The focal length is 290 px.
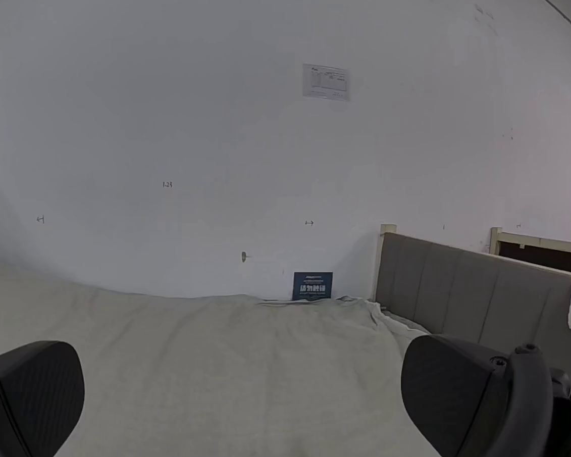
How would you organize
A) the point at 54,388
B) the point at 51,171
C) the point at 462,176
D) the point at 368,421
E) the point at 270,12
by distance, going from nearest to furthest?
the point at 54,388
the point at 368,421
the point at 51,171
the point at 270,12
the point at 462,176

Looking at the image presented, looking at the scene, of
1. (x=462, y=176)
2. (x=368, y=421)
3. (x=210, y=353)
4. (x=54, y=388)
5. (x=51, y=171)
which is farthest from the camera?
(x=462, y=176)

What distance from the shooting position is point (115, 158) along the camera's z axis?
1056mm

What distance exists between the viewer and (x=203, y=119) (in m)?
1.113

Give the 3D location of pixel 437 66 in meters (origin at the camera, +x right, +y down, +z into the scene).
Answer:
(0.886, -0.862, 1.301)

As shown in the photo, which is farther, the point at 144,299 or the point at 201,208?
the point at 201,208

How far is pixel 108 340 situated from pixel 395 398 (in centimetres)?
73.5

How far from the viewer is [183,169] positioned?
1121mm

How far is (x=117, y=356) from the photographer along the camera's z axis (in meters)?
0.598

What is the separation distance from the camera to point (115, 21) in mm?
959

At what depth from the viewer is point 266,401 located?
1.774 feet

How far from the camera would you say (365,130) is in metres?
1.254

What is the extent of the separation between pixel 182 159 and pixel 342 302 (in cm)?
90.1

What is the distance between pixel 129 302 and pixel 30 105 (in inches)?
42.95

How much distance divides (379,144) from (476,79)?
2.933 ft

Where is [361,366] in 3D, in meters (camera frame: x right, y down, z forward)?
(0.201, 0.355, 0.681)

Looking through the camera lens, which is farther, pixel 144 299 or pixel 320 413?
pixel 144 299

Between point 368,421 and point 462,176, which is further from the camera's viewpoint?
point 462,176

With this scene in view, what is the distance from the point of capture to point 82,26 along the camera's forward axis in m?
0.921

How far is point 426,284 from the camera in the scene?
2.827 ft

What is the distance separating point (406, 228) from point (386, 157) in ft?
1.160

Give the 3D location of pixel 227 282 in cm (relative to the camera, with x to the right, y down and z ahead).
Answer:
(-24.2, 23.3, 120.4)

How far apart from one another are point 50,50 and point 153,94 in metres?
0.682
